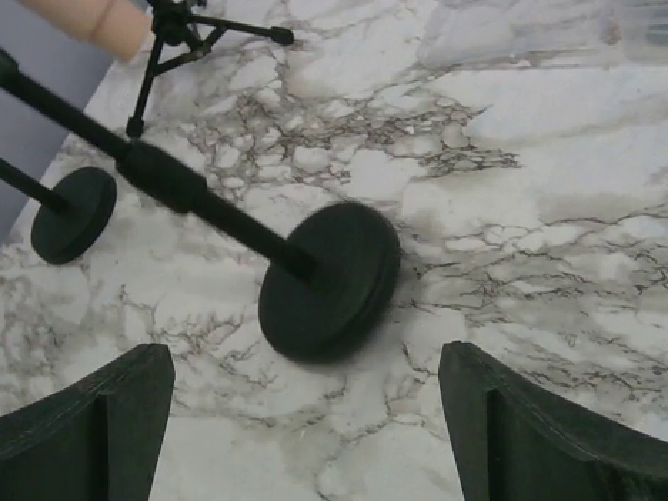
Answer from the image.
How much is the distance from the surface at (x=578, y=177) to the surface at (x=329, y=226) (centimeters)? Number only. 15.2
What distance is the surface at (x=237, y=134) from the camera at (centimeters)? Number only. 50.8
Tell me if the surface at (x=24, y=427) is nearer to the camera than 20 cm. yes
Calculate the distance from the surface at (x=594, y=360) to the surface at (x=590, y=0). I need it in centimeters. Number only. 25.3
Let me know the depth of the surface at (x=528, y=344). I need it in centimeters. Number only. 29.6
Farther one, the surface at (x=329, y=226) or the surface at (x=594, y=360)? surface at (x=329, y=226)
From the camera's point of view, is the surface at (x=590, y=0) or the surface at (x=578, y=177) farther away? surface at (x=590, y=0)
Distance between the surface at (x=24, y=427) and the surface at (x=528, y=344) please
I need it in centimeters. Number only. 26.0
